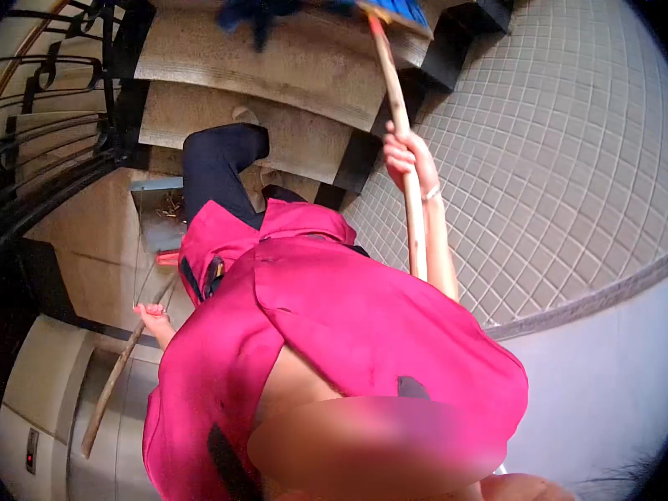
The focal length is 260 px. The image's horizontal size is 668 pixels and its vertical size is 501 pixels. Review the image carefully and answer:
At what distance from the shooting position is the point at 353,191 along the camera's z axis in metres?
1.217

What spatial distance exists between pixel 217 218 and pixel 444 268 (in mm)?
418

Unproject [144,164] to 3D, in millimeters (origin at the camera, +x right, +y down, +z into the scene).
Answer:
(-946, -434, 969)

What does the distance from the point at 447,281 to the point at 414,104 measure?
77.0 centimetres

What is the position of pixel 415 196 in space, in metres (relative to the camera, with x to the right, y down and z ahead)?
(0.116, -0.076, 0.345)

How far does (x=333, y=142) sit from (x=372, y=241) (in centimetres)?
44.4

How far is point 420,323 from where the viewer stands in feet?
0.645

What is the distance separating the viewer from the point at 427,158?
34.5cm

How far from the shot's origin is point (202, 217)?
45.8 centimetres

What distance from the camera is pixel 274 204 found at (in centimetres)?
53.4

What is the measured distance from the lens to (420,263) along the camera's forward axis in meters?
0.339

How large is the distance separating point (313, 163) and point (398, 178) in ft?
2.353

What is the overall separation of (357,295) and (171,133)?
1.033 metres

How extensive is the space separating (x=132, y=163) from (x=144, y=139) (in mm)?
244

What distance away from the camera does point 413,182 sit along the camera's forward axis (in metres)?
0.346

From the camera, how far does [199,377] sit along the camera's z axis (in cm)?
16.7

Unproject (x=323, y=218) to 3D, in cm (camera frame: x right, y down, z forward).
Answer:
(-2.0, -6.5, 51.6)

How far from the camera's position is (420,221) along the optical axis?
0.344 metres
